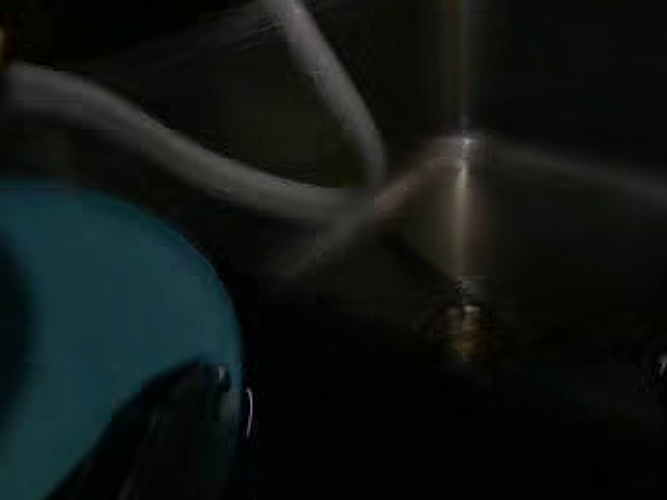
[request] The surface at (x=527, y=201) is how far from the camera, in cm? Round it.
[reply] I'd say 61 cm.
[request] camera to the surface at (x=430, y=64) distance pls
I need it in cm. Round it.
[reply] Somewhere near 65 cm.
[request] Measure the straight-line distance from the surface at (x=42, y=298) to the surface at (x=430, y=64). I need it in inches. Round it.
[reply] About 20 in apart.
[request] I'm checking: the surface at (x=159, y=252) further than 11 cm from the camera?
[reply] yep
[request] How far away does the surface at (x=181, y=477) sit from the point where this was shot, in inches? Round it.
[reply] Roughly 4 in.
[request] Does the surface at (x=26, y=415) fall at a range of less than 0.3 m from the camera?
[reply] yep
